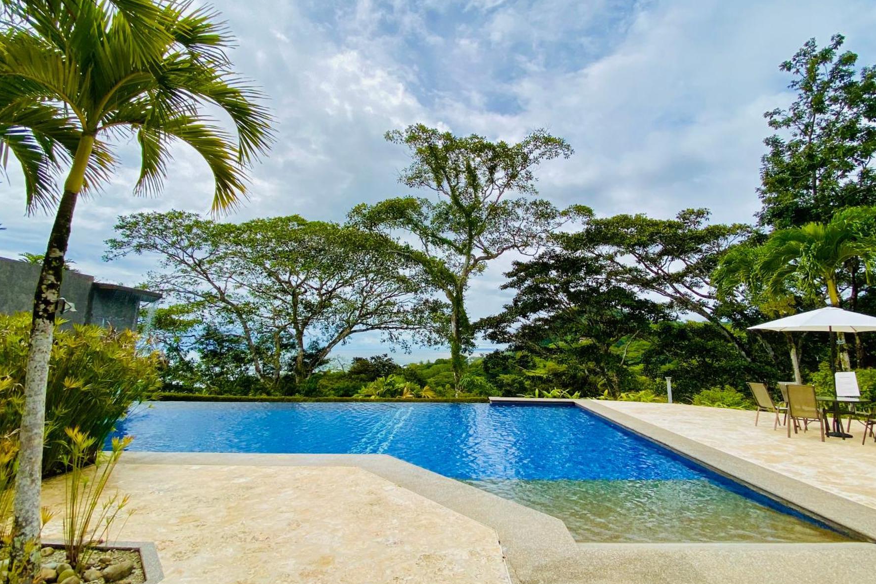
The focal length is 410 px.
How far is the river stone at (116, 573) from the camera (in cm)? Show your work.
Edges: (102, 576), (133, 567)
Physical size ≈ 19.4 cm
Size in the image = √((133 − 102)² + (576 − 567)²) = 32 px
Distance = focal length × physical size / size in the image = 410 × 19.4 / 32 = 248.6 cm
